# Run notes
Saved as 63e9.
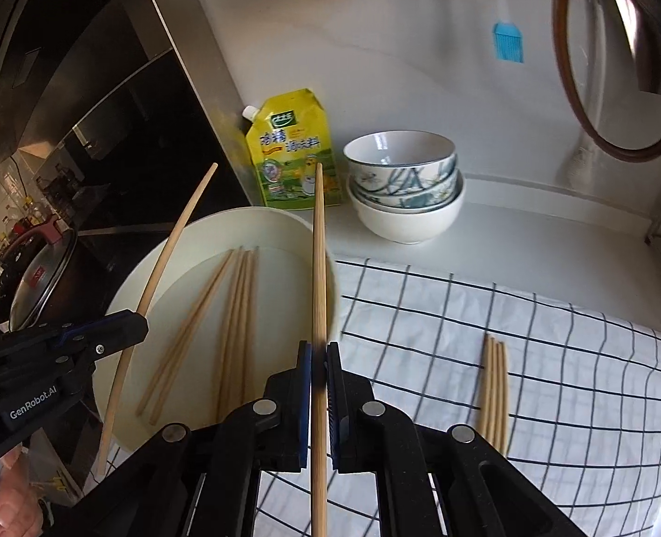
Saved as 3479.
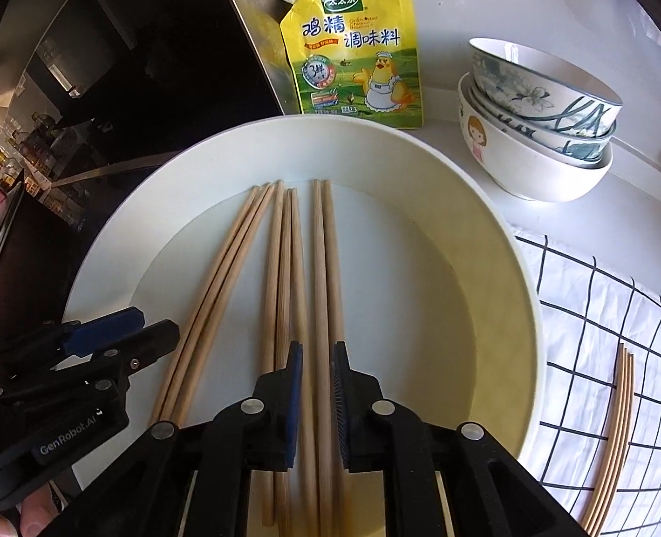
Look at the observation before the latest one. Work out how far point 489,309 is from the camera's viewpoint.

About 24.9 centimetres

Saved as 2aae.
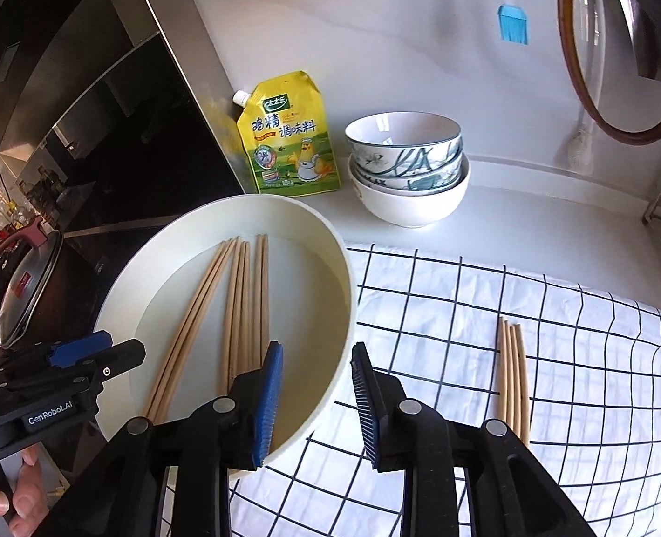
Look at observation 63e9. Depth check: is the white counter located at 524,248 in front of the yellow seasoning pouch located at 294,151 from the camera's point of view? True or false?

True

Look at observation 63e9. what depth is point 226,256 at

About 35.7 centimetres

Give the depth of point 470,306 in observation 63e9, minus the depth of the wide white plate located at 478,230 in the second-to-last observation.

13.5 centimetres

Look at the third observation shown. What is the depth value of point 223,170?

About 35.1 centimetres

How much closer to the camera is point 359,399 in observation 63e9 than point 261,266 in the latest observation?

21.7 centimetres

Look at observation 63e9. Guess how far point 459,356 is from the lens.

About 23.9 centimetres

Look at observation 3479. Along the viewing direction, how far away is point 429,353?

About 14.4 centimetres

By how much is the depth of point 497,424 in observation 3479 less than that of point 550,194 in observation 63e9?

21.1 centimetres

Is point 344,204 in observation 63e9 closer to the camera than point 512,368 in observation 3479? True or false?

False

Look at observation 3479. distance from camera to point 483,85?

About 13.8 centimetres

